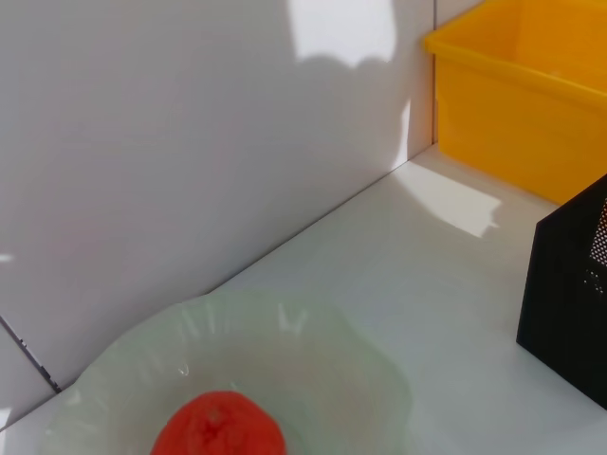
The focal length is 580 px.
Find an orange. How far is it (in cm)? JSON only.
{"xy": [219, 429], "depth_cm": 30.6}
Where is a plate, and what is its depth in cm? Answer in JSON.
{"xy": [322, 342], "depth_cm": 39.6}
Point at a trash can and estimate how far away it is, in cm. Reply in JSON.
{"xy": [531, 95], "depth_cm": 43.3}
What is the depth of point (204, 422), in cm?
31.1
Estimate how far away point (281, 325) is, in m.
0.41
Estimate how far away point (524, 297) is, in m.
0.36
